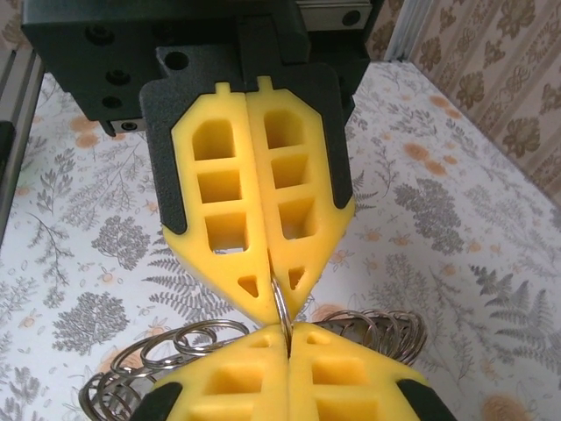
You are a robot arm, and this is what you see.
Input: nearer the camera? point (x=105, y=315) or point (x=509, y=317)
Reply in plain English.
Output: Point (x=105, y=315) sits closer.
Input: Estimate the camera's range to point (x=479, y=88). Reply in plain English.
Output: Roughly 635mm.
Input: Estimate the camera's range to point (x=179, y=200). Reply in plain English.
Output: 84mm from the camera.
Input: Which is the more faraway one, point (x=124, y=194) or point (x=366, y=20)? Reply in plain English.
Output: The farther one is point (x=124, y=194).
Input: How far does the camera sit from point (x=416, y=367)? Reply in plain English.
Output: Looks like 323mm.
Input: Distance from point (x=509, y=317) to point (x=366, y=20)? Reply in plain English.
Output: Looks like 380mm.
